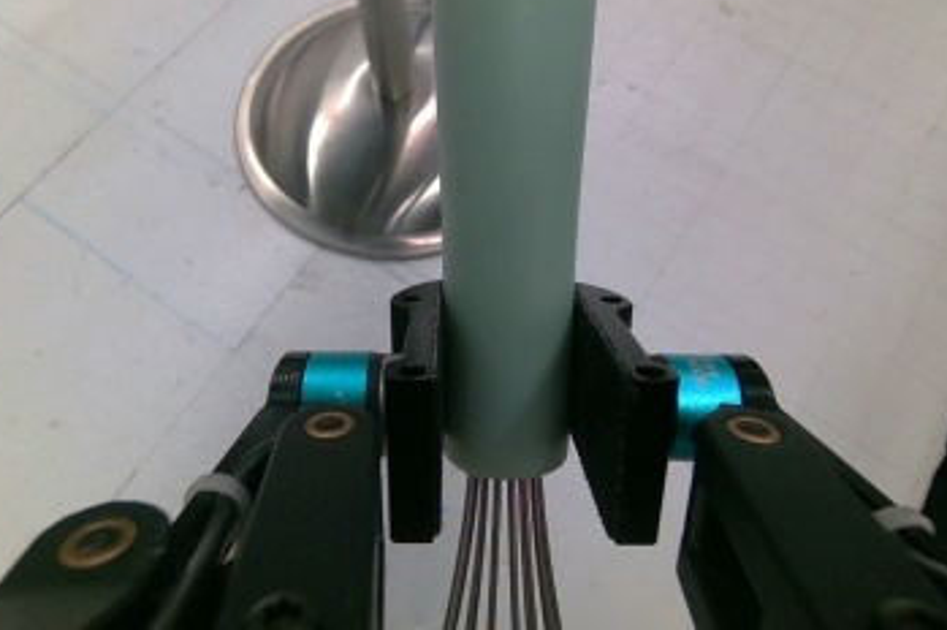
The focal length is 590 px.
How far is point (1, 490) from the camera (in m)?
0.217
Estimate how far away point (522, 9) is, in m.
0.077
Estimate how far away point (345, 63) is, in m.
0.276
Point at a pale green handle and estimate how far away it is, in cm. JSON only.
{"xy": [514, 23], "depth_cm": 7.7}
